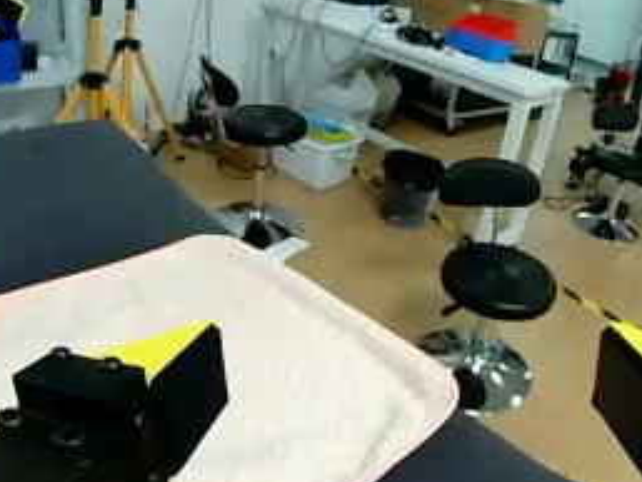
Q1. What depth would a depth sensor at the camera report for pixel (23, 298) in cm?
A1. 47.4 centimeters

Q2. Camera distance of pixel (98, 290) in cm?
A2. 50.7 centimeters

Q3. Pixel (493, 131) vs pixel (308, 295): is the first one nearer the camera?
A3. No

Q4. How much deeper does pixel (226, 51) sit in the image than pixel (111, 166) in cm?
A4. 183.7 centimeters

